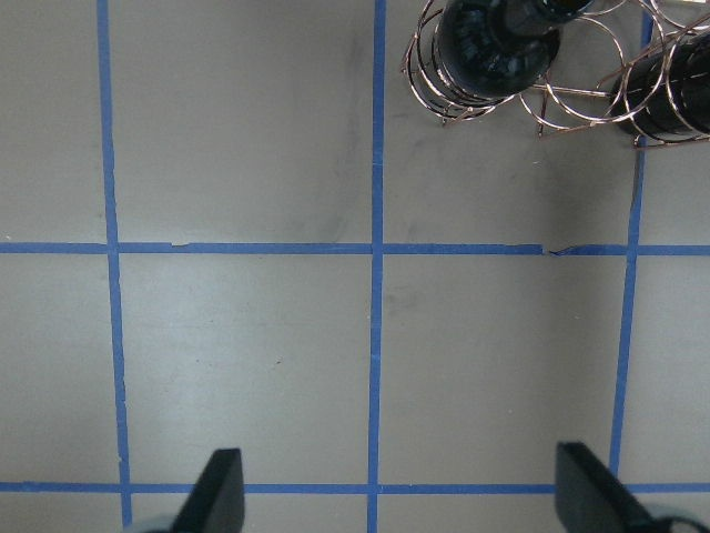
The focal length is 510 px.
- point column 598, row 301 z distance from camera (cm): 48
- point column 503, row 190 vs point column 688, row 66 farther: point column 503, row 190
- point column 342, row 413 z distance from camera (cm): 50
